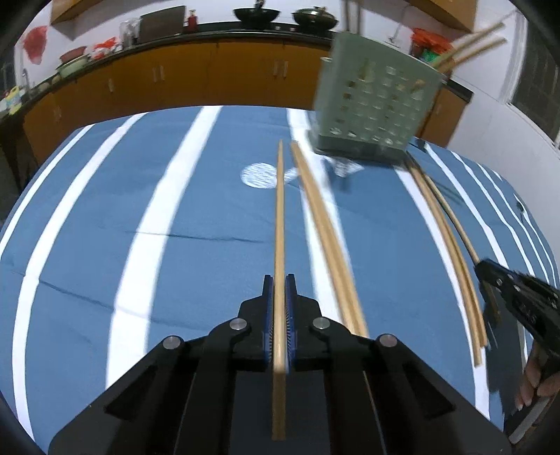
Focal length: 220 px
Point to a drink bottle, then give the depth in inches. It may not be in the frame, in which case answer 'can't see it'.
can't see it

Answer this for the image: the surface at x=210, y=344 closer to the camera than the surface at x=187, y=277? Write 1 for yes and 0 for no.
1

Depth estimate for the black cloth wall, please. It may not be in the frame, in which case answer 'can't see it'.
can't see it

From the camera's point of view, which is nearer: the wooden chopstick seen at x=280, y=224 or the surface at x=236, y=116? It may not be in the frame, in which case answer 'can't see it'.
Of the wooden chopstick seen at x=280, y=224 and the surface at x=236, y=116, the camera is closer to the wooden chopstick seen at x=280, y=224.

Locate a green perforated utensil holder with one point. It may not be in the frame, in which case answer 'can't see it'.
x=376, y=102

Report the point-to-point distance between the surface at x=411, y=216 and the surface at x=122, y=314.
The vector from the surface at x=411, y=216 to the surface at x=122, y=314 has a length of 10.2 inches.

